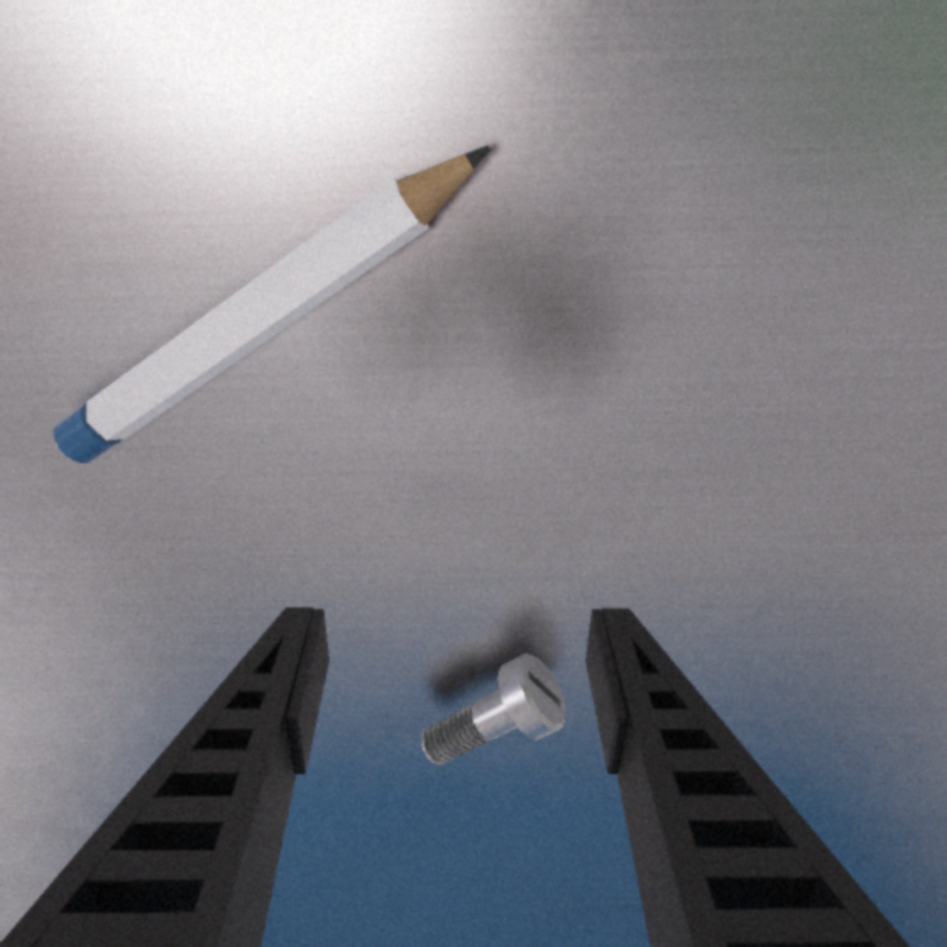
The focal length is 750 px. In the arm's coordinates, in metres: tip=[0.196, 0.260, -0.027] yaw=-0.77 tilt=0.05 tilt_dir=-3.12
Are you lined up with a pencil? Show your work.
Pencil: at (264, 306)
Where the gripper would land: (467, 464)
Error right in the image: about -0.035 m
Error up in the image: about 0.036 m
Image right, in the arm's axes = (cos(yaw), sin(yaw)) = (cos(-0.77), sin(-0.77)) = (0.718, -0.696)
Image up, in the arm's axes = (-sin(yaw), cos(yaw)) = (0.696, 0.718)
Move = error right * image right + error up * image up = -0.035 * (0.718, -0.696) + 0.036 * (0.696, 0.718) = (0.000, 0.050) m
Target = tip + move = (0.196, 0.260) + (0.000, 0.050) = (0.196, 0.310) m
Distance to move = sqrt(0.000^2 + 0.050^2) = 0.050 m
Lined up (within 0.02 m)? 0.050 >= 0.02, so no
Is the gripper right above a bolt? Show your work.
Bolt: at (501, 712)
Where the gripper would land: (467, 464)
Error right in the image: about 0.009 m
Error up in the image: about -0.061 m
Image right, in the arm's axes = (cos(yaw), sin(yaw)) = (cos(-0.77), sin(-0.77)) = (0.718, -0.696)
Image up, in the arm's axes = (-sin(yaw), cos(yaw)) = (0.696, 0.718)
Move = error right * image right + error up * image up = 0.009 * (0.718, -0.696) + (-0.061) * (0.696, 0.718) = (-0.036, -0.050) m
Target = tip + move = (0.196, 0.260) + (-0.036, -0.050) = (0.160, 0.210) m
Distance to move = sqrt((-0.036)^2 + (-0.050)^2) = 0.062 m
Lined up (within 0.02 m)? 0.062 >= 0.02, so no
